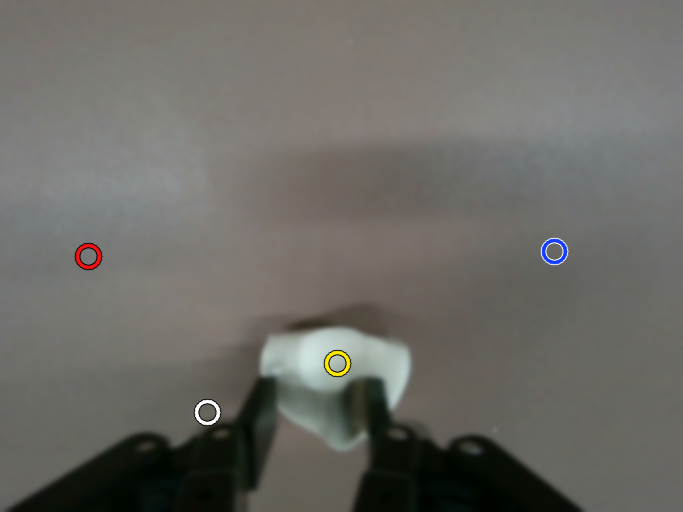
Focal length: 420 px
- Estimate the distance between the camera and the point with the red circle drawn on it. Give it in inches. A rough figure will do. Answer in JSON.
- {"answer_in": 7}
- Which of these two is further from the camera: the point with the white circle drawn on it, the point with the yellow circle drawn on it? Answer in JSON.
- {"answer": "point with the white circle drawn on it"}
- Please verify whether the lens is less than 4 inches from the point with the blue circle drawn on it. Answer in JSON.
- {"answer": false}
